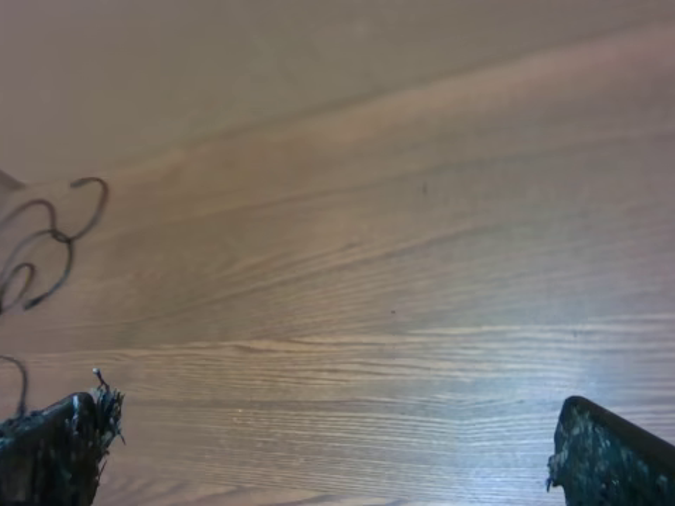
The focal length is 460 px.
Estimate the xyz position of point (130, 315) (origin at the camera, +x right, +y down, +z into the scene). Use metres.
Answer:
(-0.309, 0.093, 0.677)

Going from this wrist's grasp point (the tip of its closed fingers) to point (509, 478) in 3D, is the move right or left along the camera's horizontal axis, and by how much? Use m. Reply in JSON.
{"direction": "right", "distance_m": 0.152}

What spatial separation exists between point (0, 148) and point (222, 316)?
0.65 m

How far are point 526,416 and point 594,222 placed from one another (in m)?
0.21

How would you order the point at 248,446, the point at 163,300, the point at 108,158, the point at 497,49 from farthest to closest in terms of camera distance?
1. the point at 108,158
2. the point at 163,300
3. the point at 497,49
4. the point at 248,446

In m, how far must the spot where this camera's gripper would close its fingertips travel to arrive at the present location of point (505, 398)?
0.39

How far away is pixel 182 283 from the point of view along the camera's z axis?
0.67m

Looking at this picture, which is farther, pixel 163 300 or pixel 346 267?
pixel 163 300

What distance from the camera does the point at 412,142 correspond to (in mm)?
617

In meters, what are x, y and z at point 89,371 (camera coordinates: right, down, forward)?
(-0.359, 0.172, 0.657)

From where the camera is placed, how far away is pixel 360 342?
514mm

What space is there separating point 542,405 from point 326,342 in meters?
0.23

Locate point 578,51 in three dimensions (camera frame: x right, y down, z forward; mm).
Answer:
(309, -259, 580)

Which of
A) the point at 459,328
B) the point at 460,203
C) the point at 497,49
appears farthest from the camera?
the point at 497,49

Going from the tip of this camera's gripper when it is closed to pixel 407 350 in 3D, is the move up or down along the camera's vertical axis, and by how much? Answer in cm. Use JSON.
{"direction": "down", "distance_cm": 7.0}

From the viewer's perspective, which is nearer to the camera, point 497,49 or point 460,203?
point 460,203

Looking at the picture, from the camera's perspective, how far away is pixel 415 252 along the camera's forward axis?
0.54 m

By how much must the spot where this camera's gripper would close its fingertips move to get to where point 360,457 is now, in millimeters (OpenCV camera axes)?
(24, 170, 361)

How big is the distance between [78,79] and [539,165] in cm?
69.3

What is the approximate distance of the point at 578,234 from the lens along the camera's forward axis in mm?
473

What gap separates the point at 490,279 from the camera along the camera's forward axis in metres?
0.49

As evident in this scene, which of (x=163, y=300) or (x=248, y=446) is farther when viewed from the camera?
(x=163, y=300)

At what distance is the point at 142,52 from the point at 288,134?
0.24 meters

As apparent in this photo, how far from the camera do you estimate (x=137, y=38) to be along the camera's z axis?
2.102 ft

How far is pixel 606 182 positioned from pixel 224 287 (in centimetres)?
48.3

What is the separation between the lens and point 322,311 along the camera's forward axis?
552 mm

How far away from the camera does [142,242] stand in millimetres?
743
